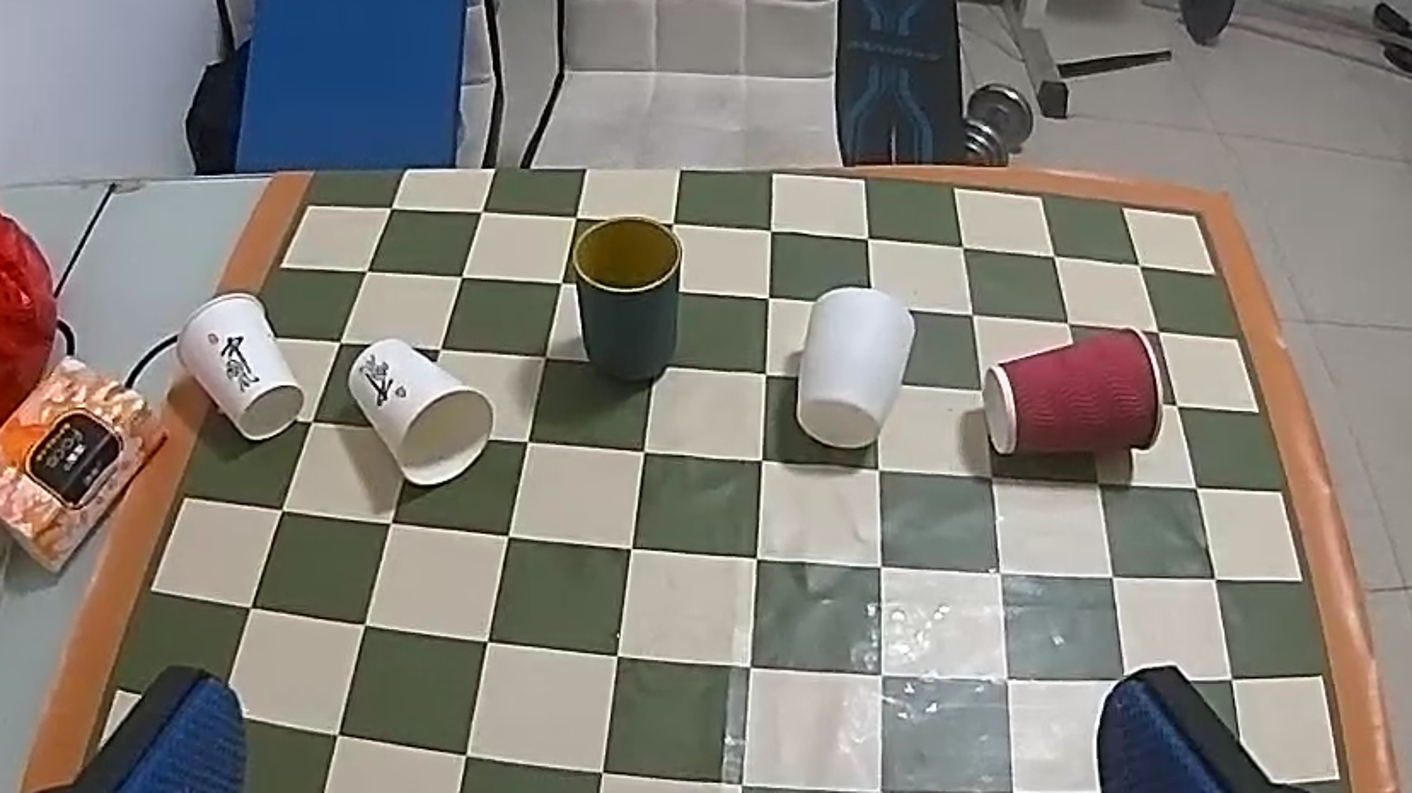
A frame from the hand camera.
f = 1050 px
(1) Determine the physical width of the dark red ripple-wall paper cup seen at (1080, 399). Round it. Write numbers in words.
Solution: Seven centimetres.
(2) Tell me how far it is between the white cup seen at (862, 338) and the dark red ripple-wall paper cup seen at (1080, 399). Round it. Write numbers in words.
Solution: Fifteen centimetres.
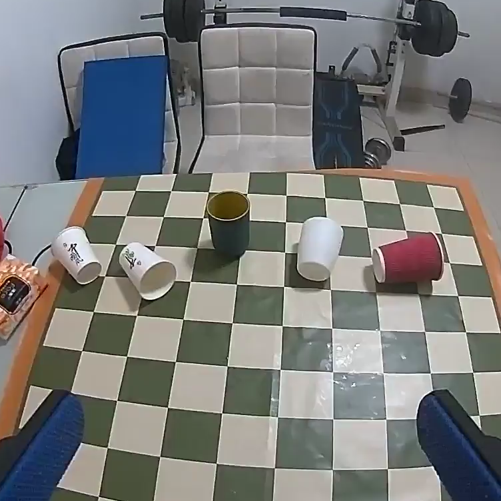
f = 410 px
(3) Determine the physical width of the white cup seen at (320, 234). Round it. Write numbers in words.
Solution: Seven centimetres.
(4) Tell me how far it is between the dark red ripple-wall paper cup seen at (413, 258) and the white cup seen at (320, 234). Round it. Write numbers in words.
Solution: Sixteen centimetres.
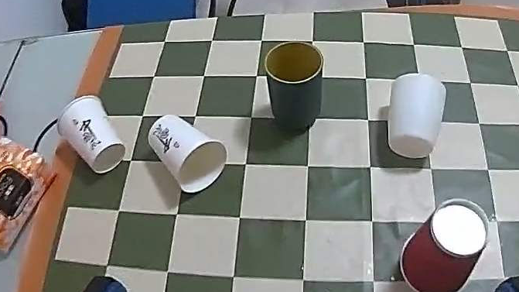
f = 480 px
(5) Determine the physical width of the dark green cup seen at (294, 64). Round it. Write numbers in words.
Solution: Six centimetres.
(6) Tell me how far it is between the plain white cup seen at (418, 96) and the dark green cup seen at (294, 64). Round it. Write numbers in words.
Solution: Sixteen centimetres.
